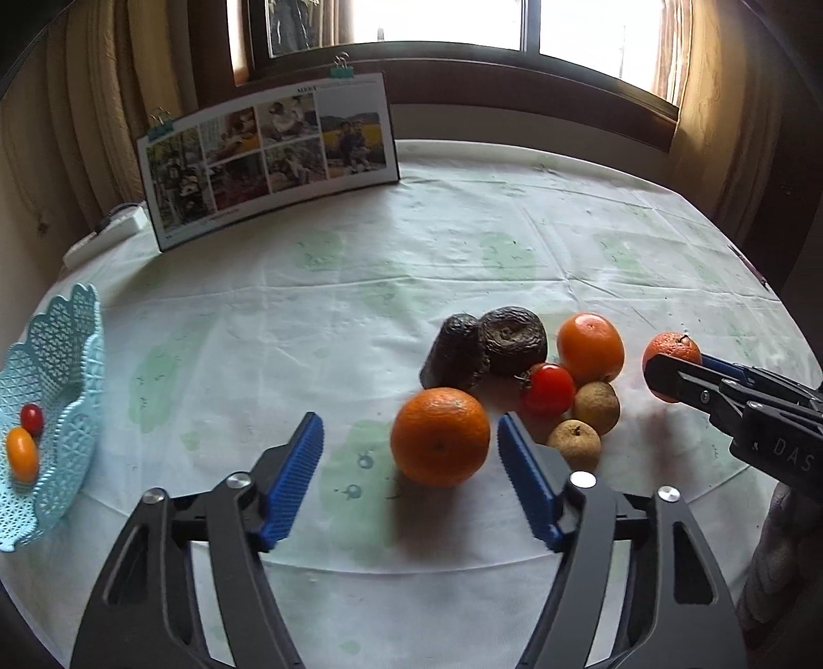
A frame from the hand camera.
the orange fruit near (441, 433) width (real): 1.4 inches
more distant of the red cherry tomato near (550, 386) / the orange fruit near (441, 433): The red cherry tomato
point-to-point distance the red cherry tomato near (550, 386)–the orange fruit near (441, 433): 2.3 inches
